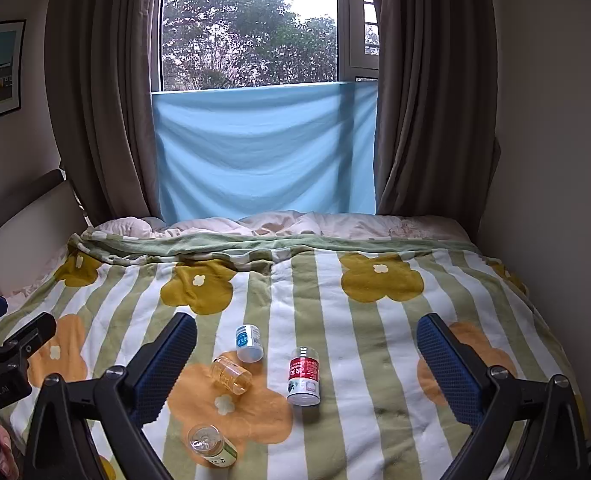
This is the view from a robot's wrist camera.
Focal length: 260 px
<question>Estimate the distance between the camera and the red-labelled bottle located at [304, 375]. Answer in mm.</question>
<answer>~453 millimeters</answer>
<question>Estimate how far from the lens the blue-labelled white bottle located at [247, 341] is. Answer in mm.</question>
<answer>~524 millimeters</answer>
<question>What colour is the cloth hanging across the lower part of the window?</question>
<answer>The cloth is light blue.</answer>
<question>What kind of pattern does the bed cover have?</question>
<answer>It has green and white stripes with large orange and mustard-yellow flowers.</answer>
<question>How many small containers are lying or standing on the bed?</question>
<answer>Four containers</answer>
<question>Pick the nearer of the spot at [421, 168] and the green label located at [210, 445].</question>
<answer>the green label located at [210, 445]</answer>
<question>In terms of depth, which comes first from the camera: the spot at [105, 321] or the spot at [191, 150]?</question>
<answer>the spot at [105, 321]</answer>
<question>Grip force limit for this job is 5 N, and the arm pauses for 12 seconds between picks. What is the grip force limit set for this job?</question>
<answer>5 N</answer>
